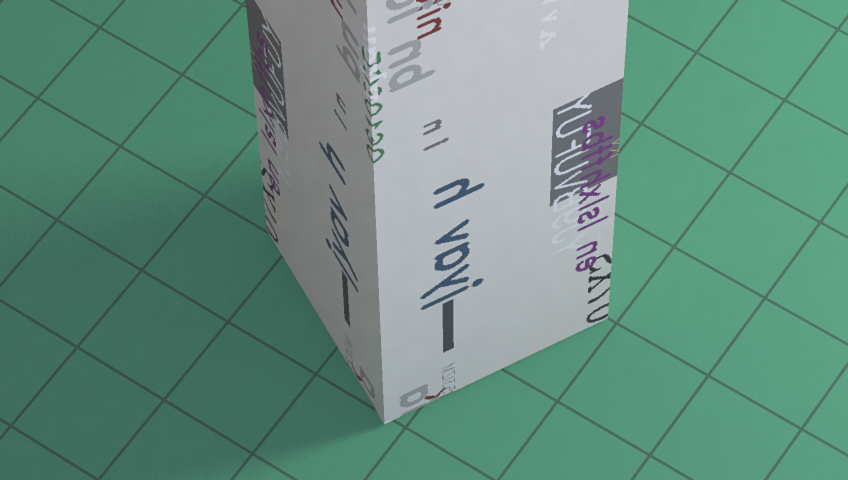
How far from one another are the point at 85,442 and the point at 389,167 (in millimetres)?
147

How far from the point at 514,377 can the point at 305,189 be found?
0.272 ft

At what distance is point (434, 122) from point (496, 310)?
3.98 inches

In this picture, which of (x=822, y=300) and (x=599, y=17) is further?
(x=822, y=300)

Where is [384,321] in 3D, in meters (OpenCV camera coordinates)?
(-0.010, 0.020, 0.882)

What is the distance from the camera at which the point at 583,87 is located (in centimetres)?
84.0

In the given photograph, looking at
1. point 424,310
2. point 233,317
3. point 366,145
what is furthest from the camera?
point 233,317

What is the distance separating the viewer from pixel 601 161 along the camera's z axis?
2.863 ft

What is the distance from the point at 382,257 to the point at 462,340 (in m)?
0.062

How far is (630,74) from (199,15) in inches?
4.82

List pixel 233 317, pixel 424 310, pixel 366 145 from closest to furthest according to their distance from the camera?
pixel 366 145 < pixel 424 310 < pixel 233 317

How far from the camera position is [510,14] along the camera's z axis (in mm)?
798

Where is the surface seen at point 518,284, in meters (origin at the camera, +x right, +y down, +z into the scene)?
(0.024, 0.011, 0.902)

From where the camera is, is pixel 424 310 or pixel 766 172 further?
pixel 766 172

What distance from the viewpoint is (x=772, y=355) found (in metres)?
0.937

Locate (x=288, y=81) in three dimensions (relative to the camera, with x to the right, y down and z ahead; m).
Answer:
(-0.033, -0.039, 0.862)

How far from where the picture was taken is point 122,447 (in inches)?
36.39

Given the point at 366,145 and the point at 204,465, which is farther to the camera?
the point at 204,465

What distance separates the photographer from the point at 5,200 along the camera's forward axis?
0.965m

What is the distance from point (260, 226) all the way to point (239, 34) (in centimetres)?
6.4

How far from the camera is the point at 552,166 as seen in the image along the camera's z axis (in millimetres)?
862

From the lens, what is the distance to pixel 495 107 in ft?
2.712

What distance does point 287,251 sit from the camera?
0.946 m
